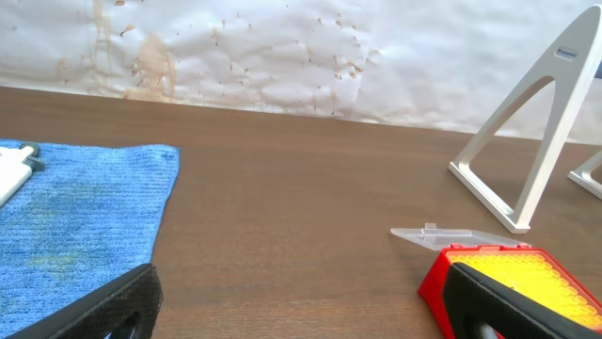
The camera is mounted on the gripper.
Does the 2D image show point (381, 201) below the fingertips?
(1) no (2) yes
(1)

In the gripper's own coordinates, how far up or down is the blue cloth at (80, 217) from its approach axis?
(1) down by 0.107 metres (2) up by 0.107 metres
(1)

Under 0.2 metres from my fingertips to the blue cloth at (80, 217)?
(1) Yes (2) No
(2)

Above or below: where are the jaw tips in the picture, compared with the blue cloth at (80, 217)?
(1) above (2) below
(2)

